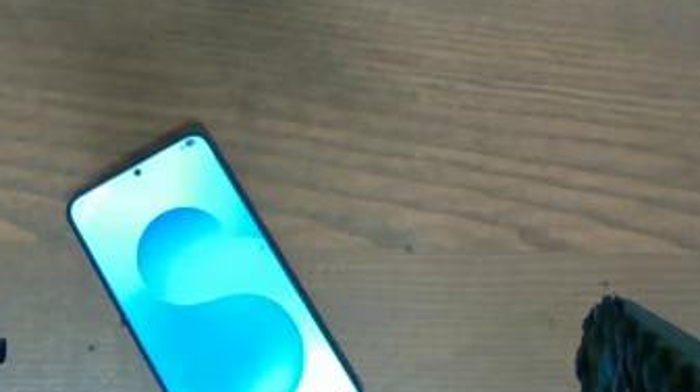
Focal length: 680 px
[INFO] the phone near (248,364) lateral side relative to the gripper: left
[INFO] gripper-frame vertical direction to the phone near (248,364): down
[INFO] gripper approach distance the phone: 15.0 cm
